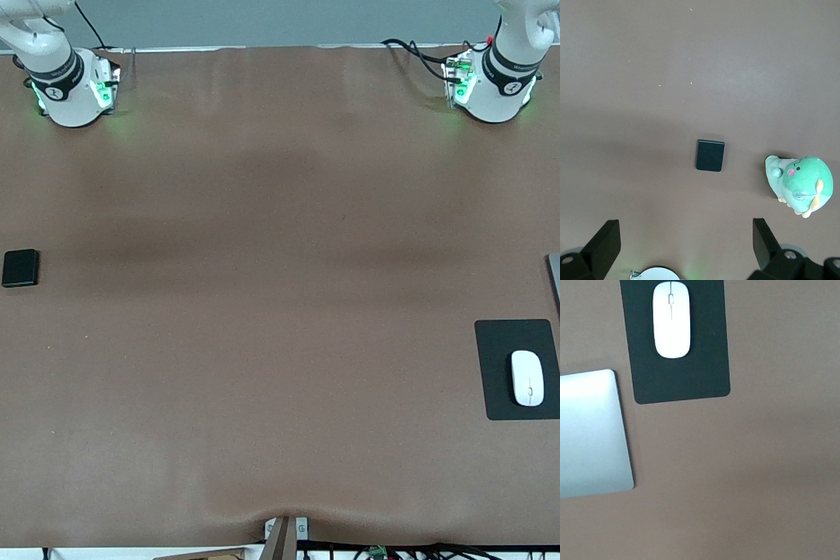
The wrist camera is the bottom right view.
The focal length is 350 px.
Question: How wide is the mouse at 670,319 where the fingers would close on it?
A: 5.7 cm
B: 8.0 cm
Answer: A

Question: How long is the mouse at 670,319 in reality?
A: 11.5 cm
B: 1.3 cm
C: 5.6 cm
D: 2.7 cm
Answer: A

